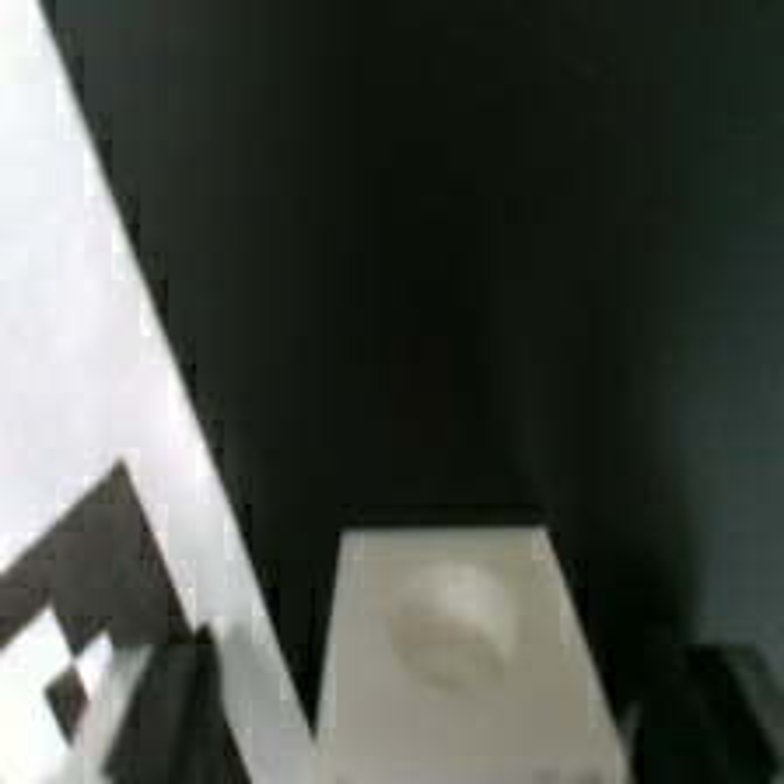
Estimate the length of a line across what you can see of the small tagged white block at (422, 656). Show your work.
Physical size ≈ 3.0 cm
Edges: (327, 656), (589, 656)
Apparent size = 589 - 327 = 262 px
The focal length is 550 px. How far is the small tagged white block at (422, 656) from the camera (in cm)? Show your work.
Distance from the camera = focal length × physical size / apparent size = 550 × 3.0 / 262 = 6.3 cm
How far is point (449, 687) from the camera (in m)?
0.064
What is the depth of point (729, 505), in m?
0.082
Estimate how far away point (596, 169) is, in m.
0.075
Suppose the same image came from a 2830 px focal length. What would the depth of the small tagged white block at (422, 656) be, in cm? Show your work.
Distance from the camera = focal length × physical size / apparent size = 2830 × 3.0 / 262 = 32.4 cm
